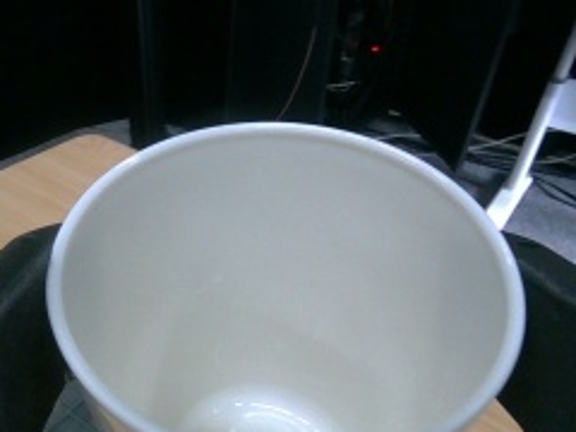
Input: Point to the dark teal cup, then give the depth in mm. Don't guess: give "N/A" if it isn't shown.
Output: N/A
Input: Give the pixel coordinates of the cup. Don't guess: give "N/A" if it isn't shown.
Output: column 284, row 330
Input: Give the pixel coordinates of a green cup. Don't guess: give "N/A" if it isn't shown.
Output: N/A
